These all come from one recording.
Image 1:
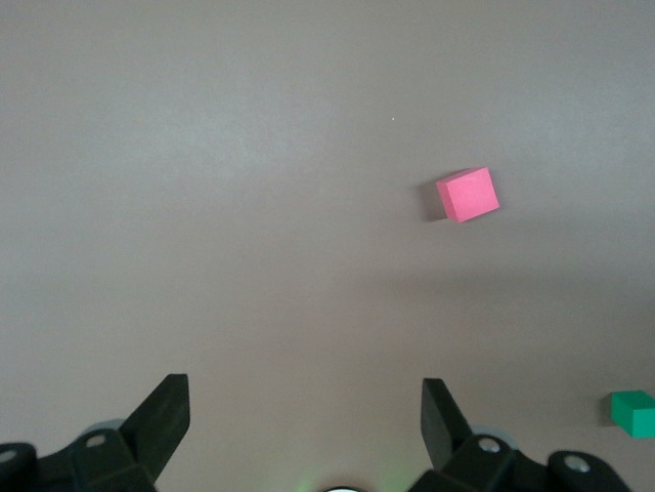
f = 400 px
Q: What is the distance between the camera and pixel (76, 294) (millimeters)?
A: 661
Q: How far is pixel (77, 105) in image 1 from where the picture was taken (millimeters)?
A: 603
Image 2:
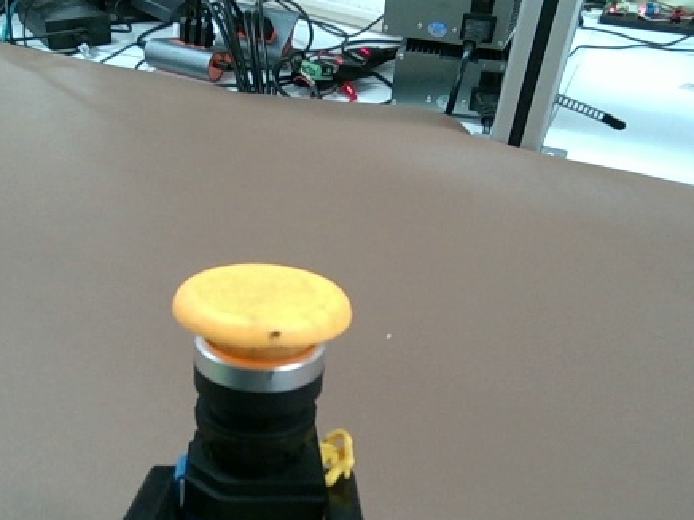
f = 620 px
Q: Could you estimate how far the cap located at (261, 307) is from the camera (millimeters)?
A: 124
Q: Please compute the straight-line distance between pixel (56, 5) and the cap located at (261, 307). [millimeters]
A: 847
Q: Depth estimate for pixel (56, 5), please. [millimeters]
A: 802
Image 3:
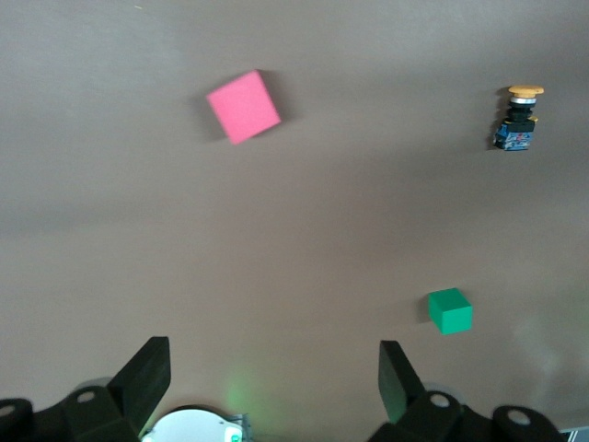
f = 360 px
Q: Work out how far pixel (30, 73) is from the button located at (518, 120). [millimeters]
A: 599
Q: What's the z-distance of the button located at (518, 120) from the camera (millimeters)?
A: 463
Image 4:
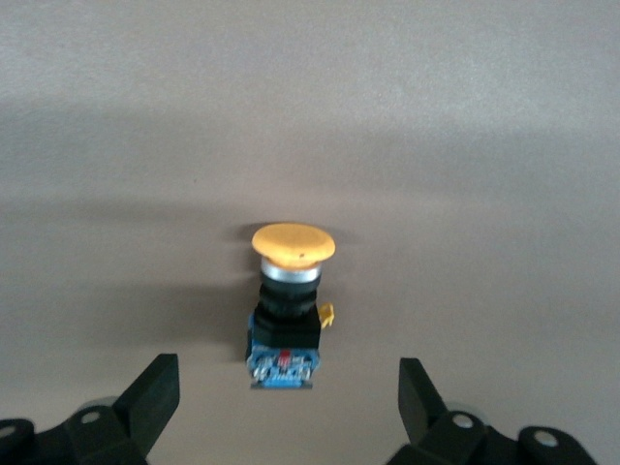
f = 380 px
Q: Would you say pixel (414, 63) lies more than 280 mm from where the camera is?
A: No.
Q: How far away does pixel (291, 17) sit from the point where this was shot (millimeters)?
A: 164
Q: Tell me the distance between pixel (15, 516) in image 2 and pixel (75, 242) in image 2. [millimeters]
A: 199
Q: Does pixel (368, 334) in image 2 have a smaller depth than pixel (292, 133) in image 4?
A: No.
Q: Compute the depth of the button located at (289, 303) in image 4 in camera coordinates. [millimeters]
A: 173
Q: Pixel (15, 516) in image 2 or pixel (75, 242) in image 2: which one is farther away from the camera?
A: pixel (75, 242) in image 2
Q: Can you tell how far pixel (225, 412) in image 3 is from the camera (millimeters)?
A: 672
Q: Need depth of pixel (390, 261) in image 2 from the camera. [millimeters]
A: 385
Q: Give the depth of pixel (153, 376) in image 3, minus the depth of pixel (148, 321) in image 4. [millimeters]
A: -65
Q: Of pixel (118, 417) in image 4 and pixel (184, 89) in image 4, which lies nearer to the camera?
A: pixel (118, 417) in image 4
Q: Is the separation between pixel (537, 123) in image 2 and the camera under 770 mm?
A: Yes.
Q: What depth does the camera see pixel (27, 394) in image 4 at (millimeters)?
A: 203
